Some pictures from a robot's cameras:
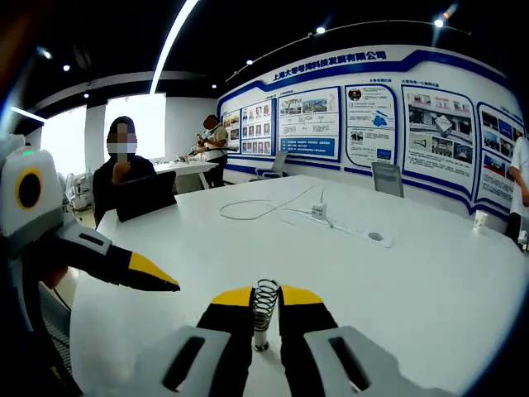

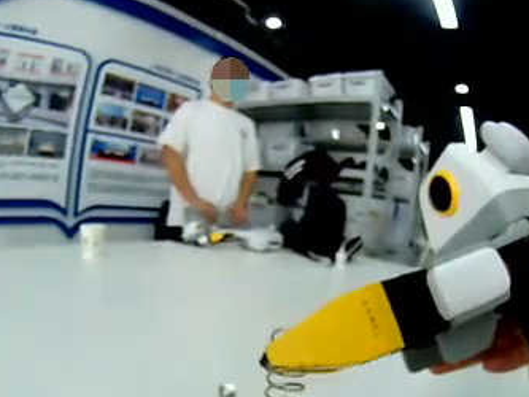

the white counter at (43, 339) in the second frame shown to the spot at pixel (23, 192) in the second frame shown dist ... 1.87 m
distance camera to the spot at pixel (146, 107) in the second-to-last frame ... 3.02 m
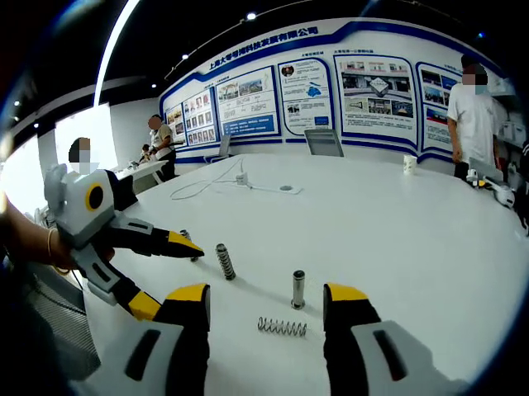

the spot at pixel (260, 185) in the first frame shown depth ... 0.87 m
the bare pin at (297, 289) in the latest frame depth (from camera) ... 0.16 m
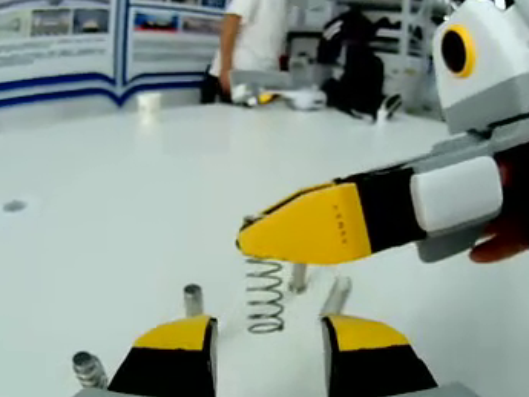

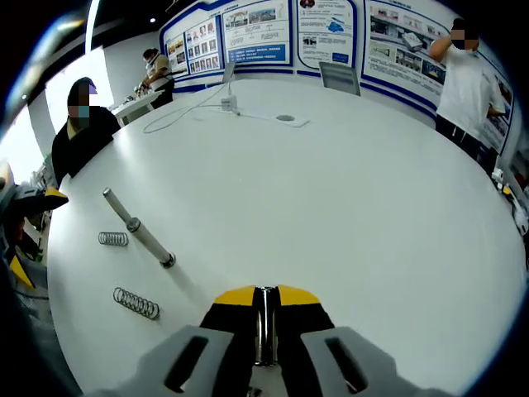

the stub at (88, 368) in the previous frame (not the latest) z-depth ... 0.13 m
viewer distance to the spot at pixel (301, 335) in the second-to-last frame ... 0.23 m
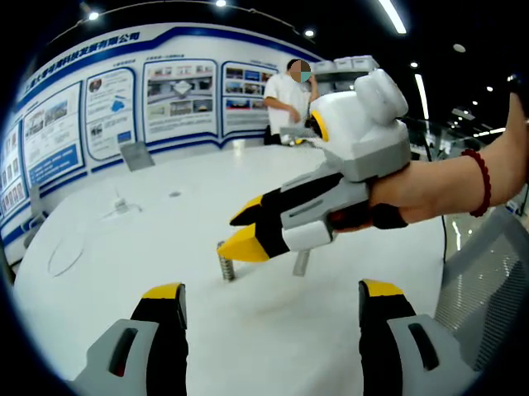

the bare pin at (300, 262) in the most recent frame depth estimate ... 0.23 m
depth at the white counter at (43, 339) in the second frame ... 0.31 m
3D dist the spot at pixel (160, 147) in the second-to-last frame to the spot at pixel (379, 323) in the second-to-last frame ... 0.43 m
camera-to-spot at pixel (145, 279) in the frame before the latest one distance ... 0.12 m
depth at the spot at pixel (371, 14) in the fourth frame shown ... 3.06 m
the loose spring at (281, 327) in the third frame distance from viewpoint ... 0.16 m
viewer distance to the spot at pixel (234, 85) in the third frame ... 2.28 m
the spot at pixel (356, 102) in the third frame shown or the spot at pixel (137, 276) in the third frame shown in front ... The spot at pixel (137, 276) in the third frame shown
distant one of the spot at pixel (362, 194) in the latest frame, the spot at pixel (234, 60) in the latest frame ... The spot at pixel (234, 60) in the latest frame
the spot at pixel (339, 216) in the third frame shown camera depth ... 0.35 m
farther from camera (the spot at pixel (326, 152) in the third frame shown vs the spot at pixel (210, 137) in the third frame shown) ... The spot at pixel (210, 137) in the third frame shown
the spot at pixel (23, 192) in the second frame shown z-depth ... 1.71 m
